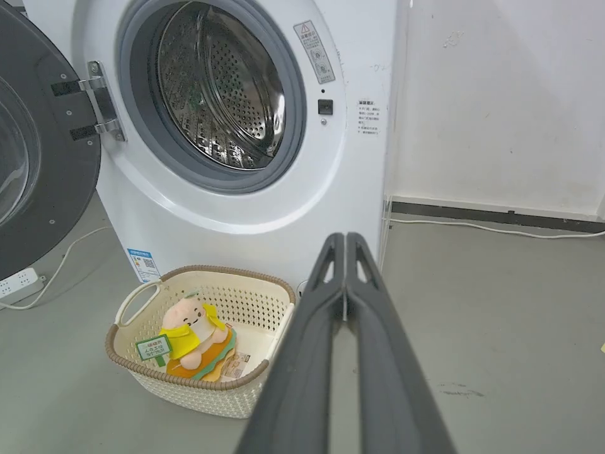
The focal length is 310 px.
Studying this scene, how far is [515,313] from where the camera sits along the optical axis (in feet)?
2.240

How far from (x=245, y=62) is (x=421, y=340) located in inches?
31.76

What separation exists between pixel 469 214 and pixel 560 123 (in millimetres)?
365

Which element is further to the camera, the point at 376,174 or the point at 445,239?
the point at 445,239

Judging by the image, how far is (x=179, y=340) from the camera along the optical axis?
0.567 m

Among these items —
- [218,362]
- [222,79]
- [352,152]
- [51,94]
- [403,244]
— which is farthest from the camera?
[403,244]

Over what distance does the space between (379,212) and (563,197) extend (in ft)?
2.546

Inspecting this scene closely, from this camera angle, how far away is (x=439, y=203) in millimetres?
1011

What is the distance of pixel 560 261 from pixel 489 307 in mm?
316

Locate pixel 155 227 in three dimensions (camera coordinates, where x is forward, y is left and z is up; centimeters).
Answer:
(70.8, 31.8, -0.2)

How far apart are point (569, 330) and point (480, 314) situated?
7.63 inches

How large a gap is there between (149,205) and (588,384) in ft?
3.113

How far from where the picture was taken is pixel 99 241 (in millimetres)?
1109

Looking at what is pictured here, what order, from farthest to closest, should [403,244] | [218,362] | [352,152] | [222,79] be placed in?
1. [403,244]
2. [222,79]
3. [218,362]
4. [352,152]

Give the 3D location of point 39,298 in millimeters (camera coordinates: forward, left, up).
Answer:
(890, 706, -193)

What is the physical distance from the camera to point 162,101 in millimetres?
627

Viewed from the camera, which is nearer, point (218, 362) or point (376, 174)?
point (376, 174)

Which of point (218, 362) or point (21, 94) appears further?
point (218, 362)

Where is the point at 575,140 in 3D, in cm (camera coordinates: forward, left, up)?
(77.9, -77.1, 24.5)

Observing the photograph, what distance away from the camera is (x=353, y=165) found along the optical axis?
47.3 centimetres

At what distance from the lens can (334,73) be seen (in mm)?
428

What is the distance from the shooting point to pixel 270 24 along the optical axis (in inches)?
16.77

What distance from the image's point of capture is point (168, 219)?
0.678m
